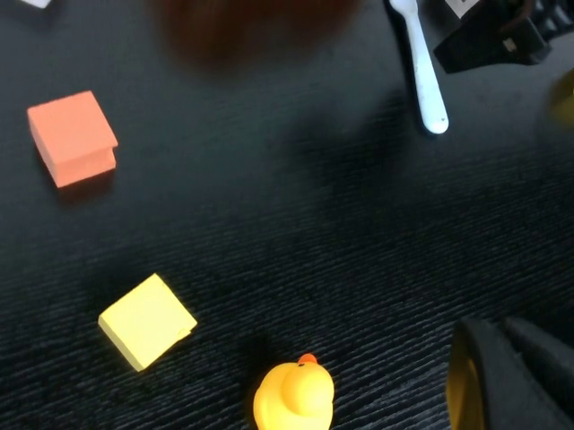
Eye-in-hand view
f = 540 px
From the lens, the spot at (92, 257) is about 324mm away.
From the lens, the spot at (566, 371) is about 89mm away.
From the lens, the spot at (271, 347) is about 338mm away.
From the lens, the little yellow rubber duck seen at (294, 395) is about 298mm away.
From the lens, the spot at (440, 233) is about 412mm away.
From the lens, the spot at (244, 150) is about 385mm away.
